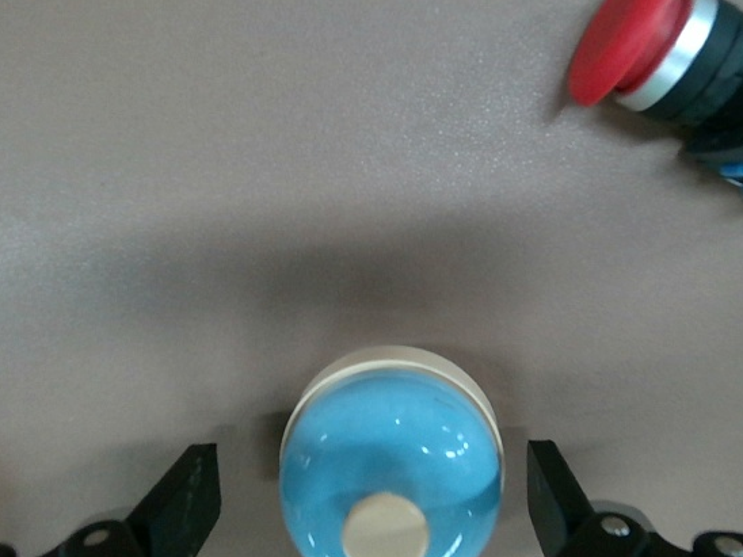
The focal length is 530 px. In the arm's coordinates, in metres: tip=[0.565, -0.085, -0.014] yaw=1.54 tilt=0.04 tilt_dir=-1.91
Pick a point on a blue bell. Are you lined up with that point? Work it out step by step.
Blue bell: at (389, 477)
Spot straight below the gripper: (372, 451)
Error right in the image ≈ 0.008 m
Error up in the image ≈ 0.014 m (measured parallel to the ground, though from here the point appears below the landing spot)
Image right, in the arm's axes = (cos(yaw), sin(yaw)) = (cos(1.54), sin(1.54)) = (0.031, 1.000)
Image up, in the arm's axes = (-sin(yaw), cos(yaw)) = (-1.000, 0.031)
Move = error right · image right + error up · image up = 0.008 · (0.031, 1.000) + 0.014 · (-1.000, 0.031) = (-0.014, 0.008) m
Goal = tip + move = (0.565, -0.085) + (-0.014, 0.008) = (0.551, -0.077) m
Distance to move = √((-0.014)² + 0.008²) = 0.016 m
Lined up (within 0.02 m)? 0.016 < 0.02, so yes
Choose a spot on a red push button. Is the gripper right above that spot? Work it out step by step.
Red push button: at (647, 23)
Spot straight below the gripper: (372, 451)
Error right in the image ≈ 0.063 m
Error up in the image ≈ 0.113 m
Image right, in the arm's axes = (cos(yaw), sin(yaw)) = (cos(1.54), sin(1.54)) = (0.031, 1.000)
Image up, in the arm's axes = (-sin(yaw), cos(yaw)) = (-1.000, 0.031)
Move = error right · image right + error up · image up = 0.063 · (0.031, 1.000) + 0.113 · (-1.000, 0.031) = (-0.111, 0.067) m
Goal = tip + move = (0.565, -0.085) + (-0.111, 0.067) = (0.454, -0.018) m
Distance to move = √((-0.111)² + 0.067²) = 0.130 m
Lined up (within 0.02 m)? 0.130 ≥ 0.02, so no
